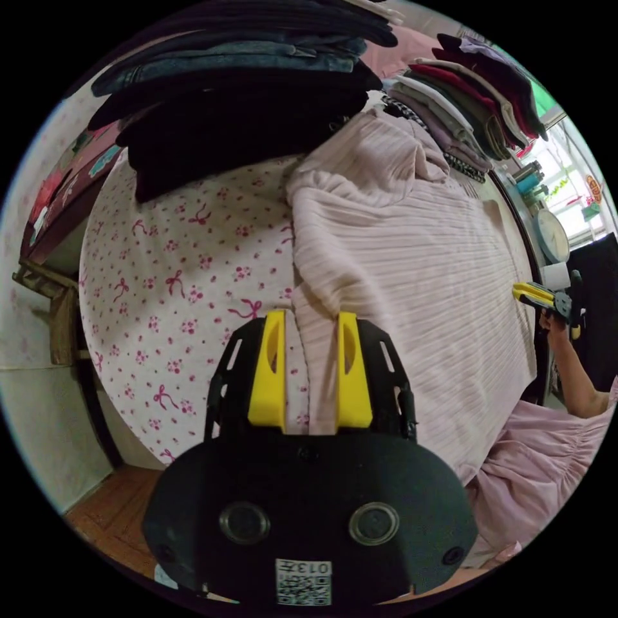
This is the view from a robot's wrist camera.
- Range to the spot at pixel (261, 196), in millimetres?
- Roughly 207 millimetres.
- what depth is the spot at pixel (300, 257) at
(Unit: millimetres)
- About 183 millimetres.
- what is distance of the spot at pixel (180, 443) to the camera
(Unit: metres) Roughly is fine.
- Depth: 0.15 metres.
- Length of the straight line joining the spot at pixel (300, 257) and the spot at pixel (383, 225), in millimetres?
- approx 144 millimetres
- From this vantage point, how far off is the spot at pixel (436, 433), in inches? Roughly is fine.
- Estimated at 8 inches.
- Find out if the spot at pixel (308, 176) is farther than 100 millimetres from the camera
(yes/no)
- Yes.
